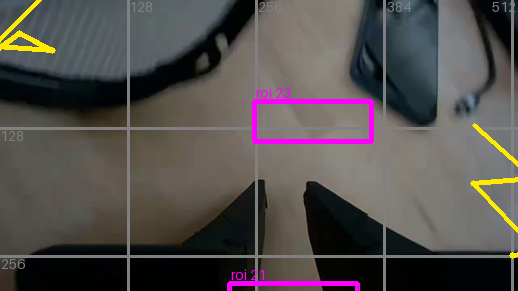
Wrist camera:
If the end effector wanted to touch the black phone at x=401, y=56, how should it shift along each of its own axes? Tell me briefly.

96mm right, 51mm up and 115mm forward in the gripper frame.

